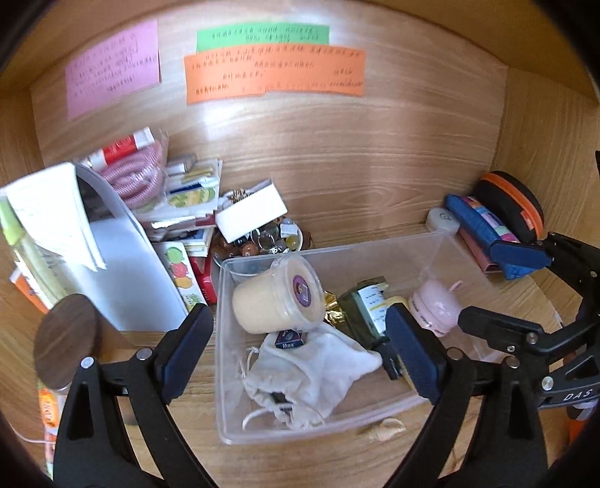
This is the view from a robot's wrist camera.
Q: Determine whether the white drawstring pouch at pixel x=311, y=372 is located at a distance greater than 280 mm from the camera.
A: no
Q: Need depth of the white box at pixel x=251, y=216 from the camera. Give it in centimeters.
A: The camera is 22.8 cm from the white box at pixel x=251, y=216.
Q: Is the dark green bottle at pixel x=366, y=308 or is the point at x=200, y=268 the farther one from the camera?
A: I think the point at x=200, y=268.
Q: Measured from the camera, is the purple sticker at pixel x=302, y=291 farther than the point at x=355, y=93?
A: no
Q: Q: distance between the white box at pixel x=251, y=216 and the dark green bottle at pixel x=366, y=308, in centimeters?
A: My estimate is 14.0 cm.
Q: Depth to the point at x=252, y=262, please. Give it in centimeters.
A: About 21.7 cm from the camera.
